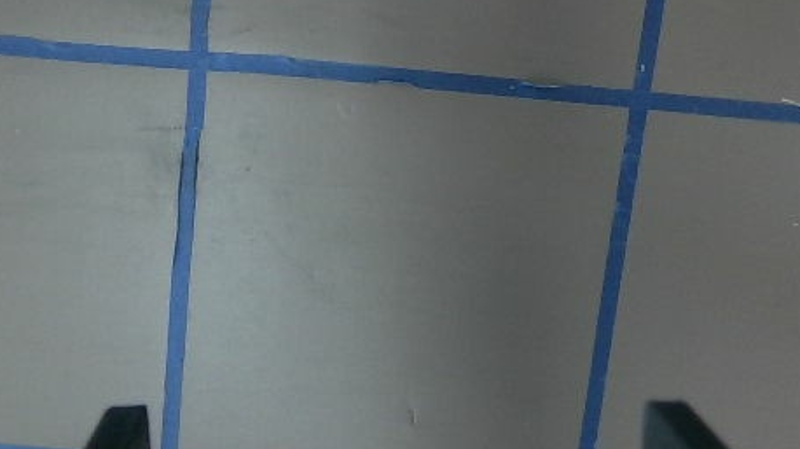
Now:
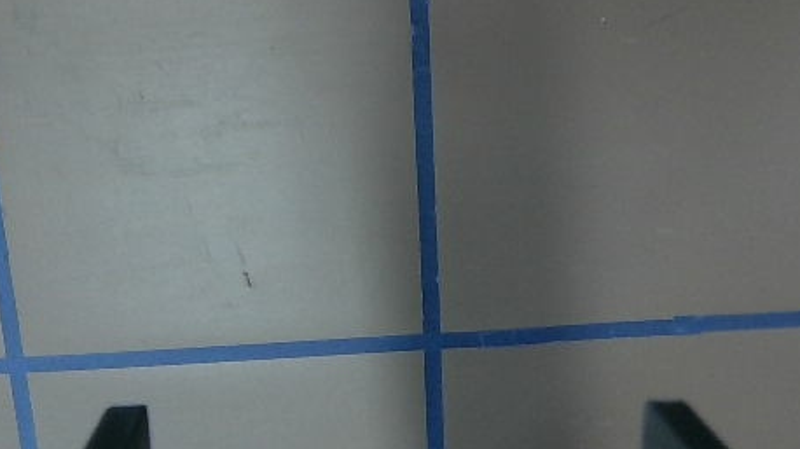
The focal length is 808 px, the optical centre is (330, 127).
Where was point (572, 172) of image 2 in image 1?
[741, 362]
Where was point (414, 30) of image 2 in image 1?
[617, 207]
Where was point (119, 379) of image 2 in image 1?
out of view
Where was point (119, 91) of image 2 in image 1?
[325, 220]
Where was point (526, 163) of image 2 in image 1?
[700, 347]
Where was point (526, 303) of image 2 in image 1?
out of view
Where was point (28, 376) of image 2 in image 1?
out of view
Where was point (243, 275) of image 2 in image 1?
[408, 412]
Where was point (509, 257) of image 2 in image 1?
hidden
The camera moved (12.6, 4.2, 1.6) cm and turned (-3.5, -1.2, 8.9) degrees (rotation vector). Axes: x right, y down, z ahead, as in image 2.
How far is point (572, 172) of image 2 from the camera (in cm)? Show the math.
Match in image 1: (741, 362)
Lens distortion: small
With the camera's turn undone = (741, 362) rotated by (3.5, 1.2, -8.9) degrees = (785, 245)
Disparity in x = 785 - 572 = 213 px
Pixels from centre = 785 - 330 = 455 px
Depth = (focal length * move right - pixels from centre * move ahead) / disparity = (808 * 12.6 - 455 * 1.6) / 213 = (10180.8 - 728) / 213 = 9452.8 / 213 = 44.4 cm
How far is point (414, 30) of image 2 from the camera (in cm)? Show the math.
Match in image 1: (617, 207)
Lens distortion: small
With the camera's turn undone = (617, 207) rotated by (3.5, 1.2, -8.9) degrees = (641, 111)
Disparity in x = 641 - 414 = 227 px
Pixels from centre = 641 - 330 = 311 px
Depth = (focal length * move right - pixels from centre * move ahead) / disparity = (808 * 12.6 - 311 * 1.6) / 227 = (10180.8 - 497.6) / 227 = 9683.2 / 227 = 42.7 cm
